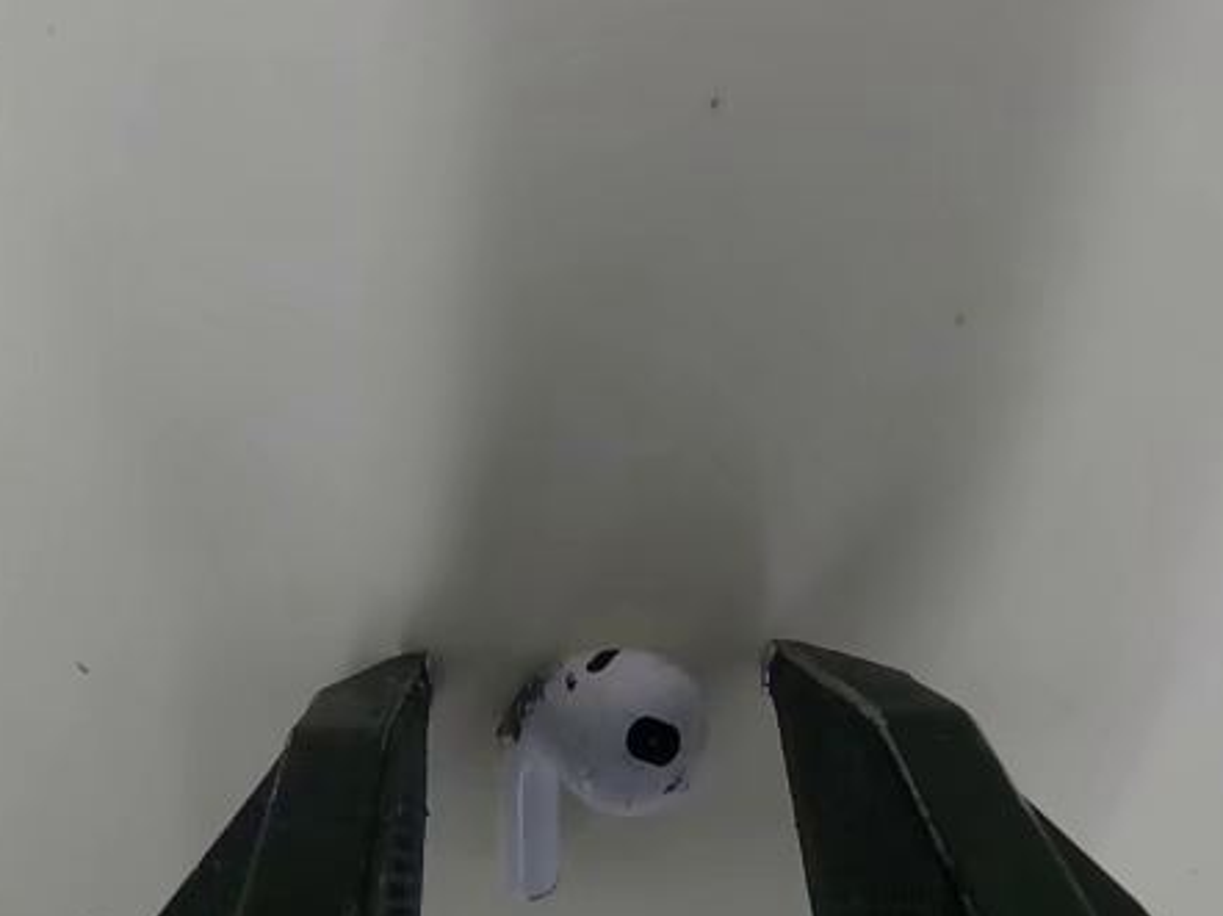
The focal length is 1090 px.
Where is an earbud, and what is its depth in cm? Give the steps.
Location: (607, 723)
Opposite edges: (529, 682), (624, 815)
Apparent size = √((624 − 529)² + (815 − 682)²) = 163 px
Actual size ≈ 1.5 cm
Depth = focal length × actual size / apparent size = 1090 × 1.5 / 163 = 10.0 cm
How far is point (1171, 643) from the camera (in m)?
0.110
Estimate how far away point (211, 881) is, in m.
0.068
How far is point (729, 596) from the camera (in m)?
0.103
